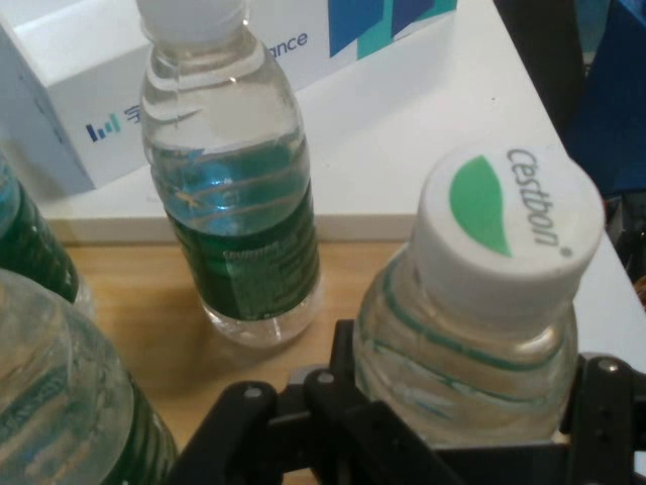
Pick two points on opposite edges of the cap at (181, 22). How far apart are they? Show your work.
True size ≈ 2.8 cm
Opposite edges: (142, 22), (241, 22)
Apparent size = 241 - 142 = 99 px
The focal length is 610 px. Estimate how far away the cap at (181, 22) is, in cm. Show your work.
Depth = focal length * true size / apparent size = 610 * 2.8 / 99 = 17.3 cm
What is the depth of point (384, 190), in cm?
36.8
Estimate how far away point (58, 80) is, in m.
0.318
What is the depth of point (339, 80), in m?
0.431
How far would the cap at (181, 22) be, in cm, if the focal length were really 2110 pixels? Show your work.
Depth = focal length * true size / apparent size = 2110 * 2.8 / 99 = 59.7 cm
